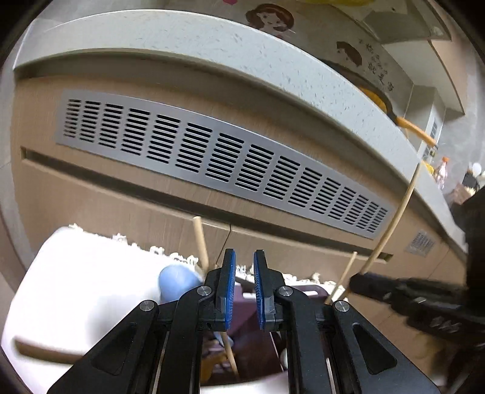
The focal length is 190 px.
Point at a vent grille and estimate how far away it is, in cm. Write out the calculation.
Location: (212, 158)
Edge pixels: (216, 190), (236, 125)
Size in pixels = sqrt((236 - 216)^2 + (190 - 125)^2) = 68 px
Real size: about 8.0 cm
Depth = focal length * real size / size in pixels = 190 * 8.0 / 68 = 22.4 cm
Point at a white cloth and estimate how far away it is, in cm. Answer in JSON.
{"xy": [91, 273], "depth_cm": 18.1}
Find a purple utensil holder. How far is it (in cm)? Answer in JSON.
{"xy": [242, 342], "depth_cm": 17.0}
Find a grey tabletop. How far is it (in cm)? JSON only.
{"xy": [212, 45], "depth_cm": 12.4}
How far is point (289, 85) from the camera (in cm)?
15.1
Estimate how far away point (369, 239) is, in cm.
31.0
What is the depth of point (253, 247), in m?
0.281
